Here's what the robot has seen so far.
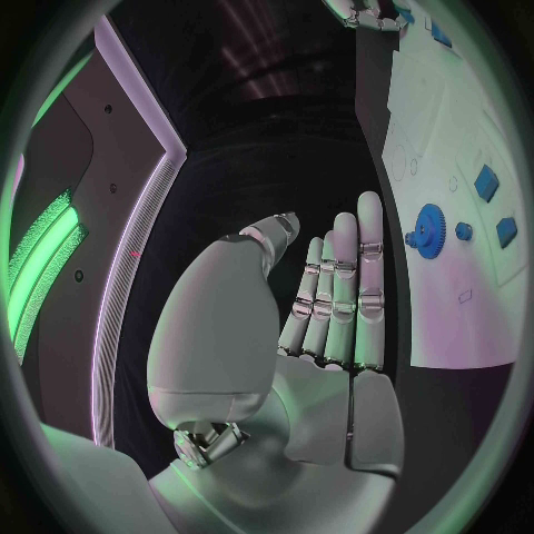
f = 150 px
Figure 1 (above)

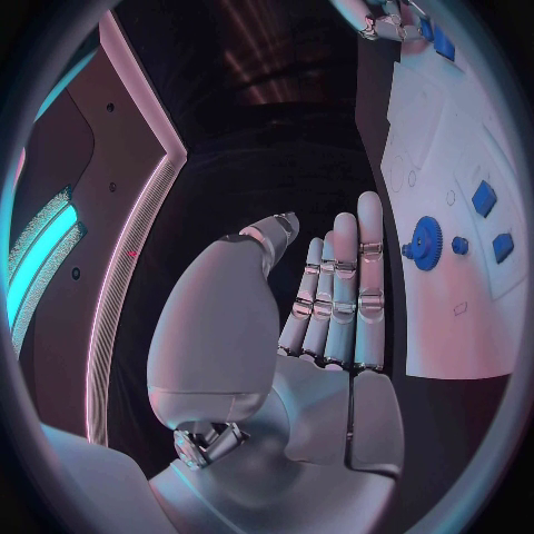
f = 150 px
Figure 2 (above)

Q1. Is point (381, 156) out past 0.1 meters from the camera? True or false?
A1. True

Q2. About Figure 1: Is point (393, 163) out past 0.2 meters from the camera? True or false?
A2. True

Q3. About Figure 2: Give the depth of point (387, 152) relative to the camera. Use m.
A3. About 0.260 meters

